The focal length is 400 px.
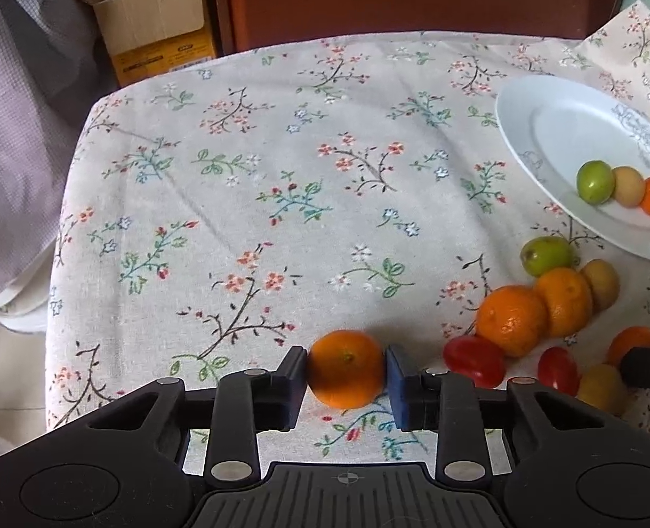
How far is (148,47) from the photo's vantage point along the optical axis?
0.391 metres

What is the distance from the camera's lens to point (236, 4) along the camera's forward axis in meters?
0.273

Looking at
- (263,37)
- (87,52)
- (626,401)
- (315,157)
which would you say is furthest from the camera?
(87,52)

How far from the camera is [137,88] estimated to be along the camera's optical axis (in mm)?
287

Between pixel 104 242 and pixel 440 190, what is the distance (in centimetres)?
20.3

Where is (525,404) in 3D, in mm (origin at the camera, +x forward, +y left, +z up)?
(80, -46, -33)

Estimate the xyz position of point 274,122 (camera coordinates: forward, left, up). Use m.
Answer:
(0.270, 0.037, 0.100)

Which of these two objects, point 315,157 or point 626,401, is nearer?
point 626,401

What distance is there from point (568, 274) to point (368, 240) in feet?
0.349

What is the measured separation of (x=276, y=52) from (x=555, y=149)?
0.243 m

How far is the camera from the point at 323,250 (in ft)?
0.690

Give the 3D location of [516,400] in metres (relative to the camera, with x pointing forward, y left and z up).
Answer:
(0.084, -0.046, -0.033)

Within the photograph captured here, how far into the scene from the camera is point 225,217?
222 mm

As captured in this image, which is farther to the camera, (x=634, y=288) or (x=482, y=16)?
(x=482, y=16)

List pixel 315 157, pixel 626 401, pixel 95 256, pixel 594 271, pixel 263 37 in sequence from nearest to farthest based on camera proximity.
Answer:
pixel 626 401 → pixel 594 271 → pixel 95 256 → pixel 315 157 → pixel 263 37

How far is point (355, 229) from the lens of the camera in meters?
0.218

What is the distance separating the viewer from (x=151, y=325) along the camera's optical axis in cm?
18.5

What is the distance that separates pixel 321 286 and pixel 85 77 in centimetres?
41.1

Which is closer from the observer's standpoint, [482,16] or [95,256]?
[95,256]

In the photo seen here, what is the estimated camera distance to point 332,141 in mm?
258

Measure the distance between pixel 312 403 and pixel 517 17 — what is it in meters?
0.410

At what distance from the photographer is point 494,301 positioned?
16.6cm

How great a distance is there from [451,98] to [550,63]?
16.7cm
